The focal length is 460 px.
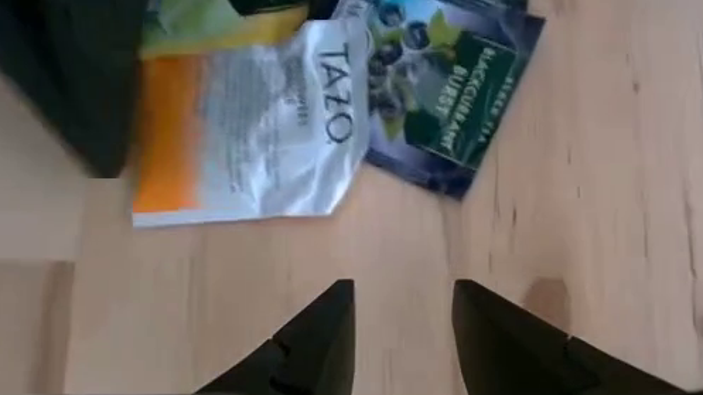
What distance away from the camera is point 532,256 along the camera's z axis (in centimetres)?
14.7

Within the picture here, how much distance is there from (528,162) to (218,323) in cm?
11.6

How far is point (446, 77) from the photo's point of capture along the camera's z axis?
156 millimetres

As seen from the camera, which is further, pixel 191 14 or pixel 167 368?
pixel 191 14

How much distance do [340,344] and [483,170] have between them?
3.77 inches

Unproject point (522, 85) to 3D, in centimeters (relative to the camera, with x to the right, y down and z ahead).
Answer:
(5.9, -3.9, 15.9)

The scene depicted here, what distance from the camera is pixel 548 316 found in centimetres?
14.3

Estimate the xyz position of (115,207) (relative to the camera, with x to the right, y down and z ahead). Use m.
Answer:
(-0.082, 0.004, 0.162)

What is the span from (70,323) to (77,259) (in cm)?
2.1

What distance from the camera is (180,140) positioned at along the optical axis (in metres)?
0.16

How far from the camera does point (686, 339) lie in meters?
0.14

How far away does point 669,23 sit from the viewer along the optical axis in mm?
160

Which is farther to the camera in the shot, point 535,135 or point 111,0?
point 535,135

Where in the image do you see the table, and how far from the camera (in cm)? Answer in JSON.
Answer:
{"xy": [393, 316], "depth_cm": 14.7}

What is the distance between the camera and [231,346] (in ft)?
0.49

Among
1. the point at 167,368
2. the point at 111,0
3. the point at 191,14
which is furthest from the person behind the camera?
the point at 191,14

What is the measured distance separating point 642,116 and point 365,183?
0.10 metres

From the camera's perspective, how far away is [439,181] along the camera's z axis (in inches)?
5.99
